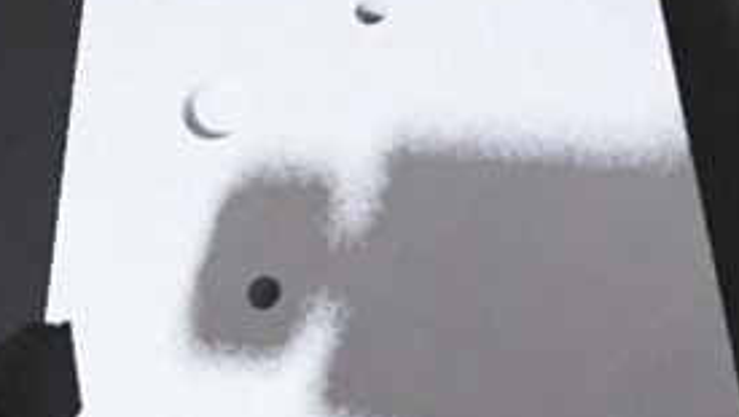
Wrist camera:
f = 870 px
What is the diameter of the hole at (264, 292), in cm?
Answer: 0.6
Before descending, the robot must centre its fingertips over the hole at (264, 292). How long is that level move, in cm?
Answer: 3.5
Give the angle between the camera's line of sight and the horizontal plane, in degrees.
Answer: 69
